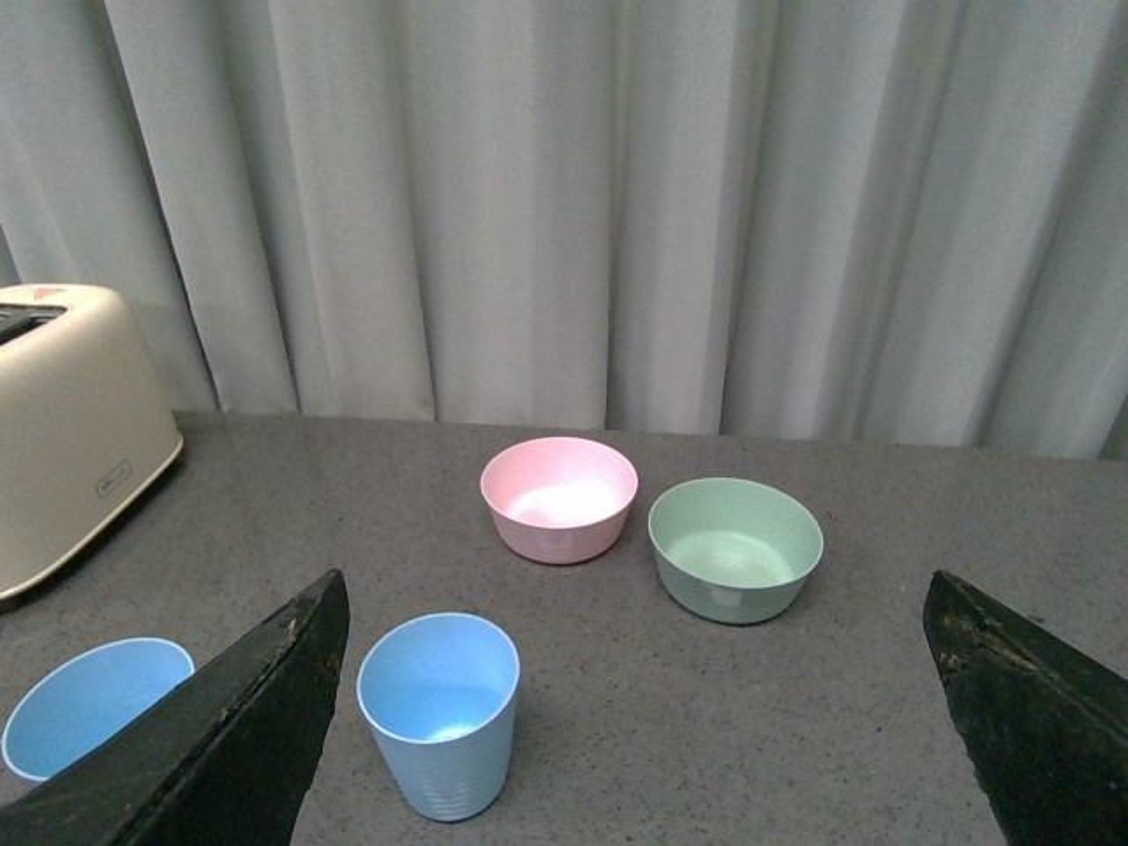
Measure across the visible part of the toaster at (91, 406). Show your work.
True size ≈ 19.9 cm
Opposite edges: (91, 286), (91, 538)
Size in the image = 538 − 286 = 252 px
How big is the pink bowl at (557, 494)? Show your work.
True size ≈ 11.2 cm
Opposite edges: (487, 500), (631, 500)
Size in the image = 631 − 487 = 144 px
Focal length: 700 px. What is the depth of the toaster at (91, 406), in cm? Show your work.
Distance = focal length × true size ÷ size in the image = 700 × 19.9 ÷ 252 = 55.3 cm
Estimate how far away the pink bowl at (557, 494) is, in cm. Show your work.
Distance = focal length × true size ÷ size in the image = 700 × 11.2 ÷ 144 = 54.4 cm
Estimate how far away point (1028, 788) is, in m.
0.080
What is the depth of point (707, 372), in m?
0.653
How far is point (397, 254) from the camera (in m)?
0.611
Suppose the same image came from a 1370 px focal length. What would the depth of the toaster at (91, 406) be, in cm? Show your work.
Distance = focal length × true size ÷ size in the image = 1370 × 19.9 ÷ 252 = 108.2 cm
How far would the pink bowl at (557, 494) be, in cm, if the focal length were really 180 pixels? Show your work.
Distance = focal length × true size ÷ size in the image = 180 × 11.2 ÷ 144 = 14.0 cm
